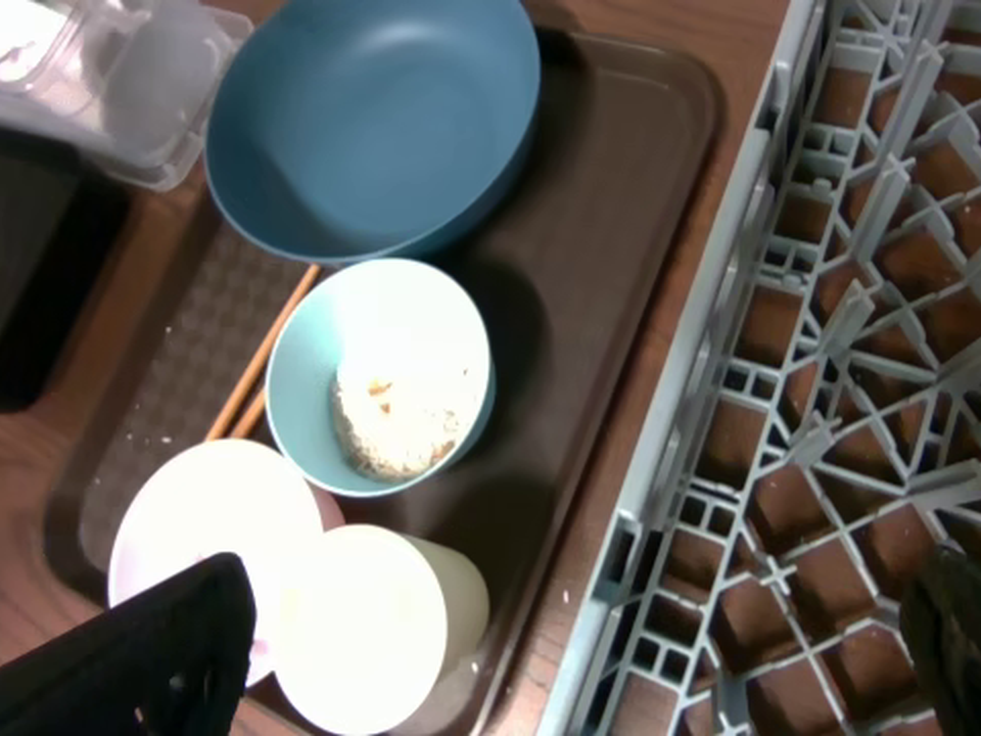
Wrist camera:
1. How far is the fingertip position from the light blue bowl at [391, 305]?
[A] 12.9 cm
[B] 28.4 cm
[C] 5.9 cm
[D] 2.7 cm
B
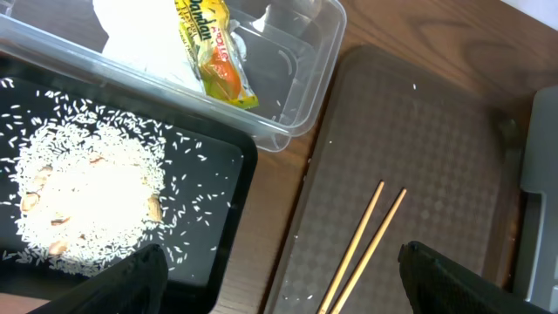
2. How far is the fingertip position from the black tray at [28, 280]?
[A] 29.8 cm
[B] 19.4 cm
A
